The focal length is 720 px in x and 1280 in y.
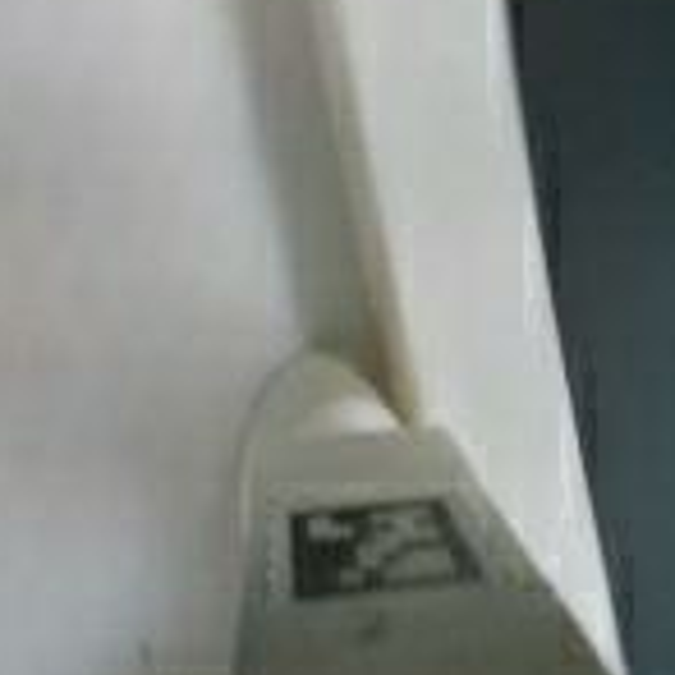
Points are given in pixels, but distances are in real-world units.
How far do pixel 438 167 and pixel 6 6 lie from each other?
3.19 inches

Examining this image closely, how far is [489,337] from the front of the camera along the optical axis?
133 mm

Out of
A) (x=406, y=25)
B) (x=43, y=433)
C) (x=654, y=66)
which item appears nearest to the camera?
(x=406, y=25)

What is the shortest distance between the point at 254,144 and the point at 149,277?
0.026 m

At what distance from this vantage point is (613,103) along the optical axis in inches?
6.55

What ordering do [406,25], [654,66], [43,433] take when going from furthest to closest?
1. [654,66]
2. [43,433]
3. [406,25]

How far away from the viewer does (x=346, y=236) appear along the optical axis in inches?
6.06

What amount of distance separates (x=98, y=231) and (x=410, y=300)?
0.203 ft

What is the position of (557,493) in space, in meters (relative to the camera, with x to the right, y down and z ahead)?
(0.042, 0.017, 0.139)

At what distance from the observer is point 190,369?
0.149 m

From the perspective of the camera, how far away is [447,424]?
0.436 feet

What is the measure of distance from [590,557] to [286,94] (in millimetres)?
80

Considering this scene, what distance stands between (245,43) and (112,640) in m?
0.074

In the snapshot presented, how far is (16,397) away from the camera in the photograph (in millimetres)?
142

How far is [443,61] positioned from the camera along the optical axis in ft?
0.413

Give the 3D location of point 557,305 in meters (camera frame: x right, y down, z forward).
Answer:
(0.051, -0.004, 0.168)

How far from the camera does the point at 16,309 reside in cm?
14.1

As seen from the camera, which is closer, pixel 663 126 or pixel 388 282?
pixel 388 282

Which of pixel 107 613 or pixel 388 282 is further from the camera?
pixel 107 613

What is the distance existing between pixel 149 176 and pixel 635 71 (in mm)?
109

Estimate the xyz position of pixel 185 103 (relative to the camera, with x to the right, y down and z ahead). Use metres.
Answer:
(-0.030, -0.026, 0.144)

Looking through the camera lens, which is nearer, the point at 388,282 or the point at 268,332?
the point at 388,282

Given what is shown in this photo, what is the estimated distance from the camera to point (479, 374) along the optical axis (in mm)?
133
